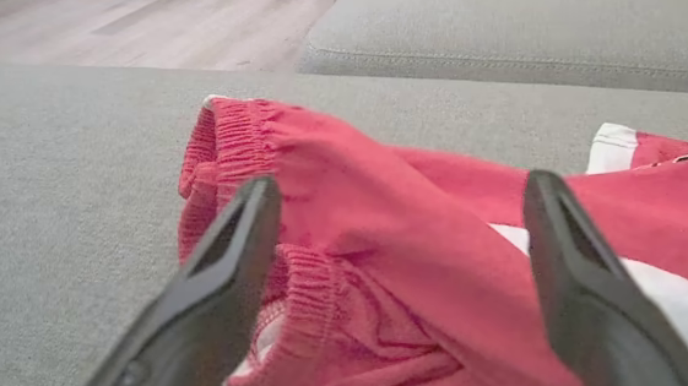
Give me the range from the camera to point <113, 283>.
About 0.270 m from the camera.
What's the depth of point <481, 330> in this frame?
Roughly 0.184 m from the viewpoint.
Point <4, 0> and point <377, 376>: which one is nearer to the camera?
Point <377, 376>, it seems.
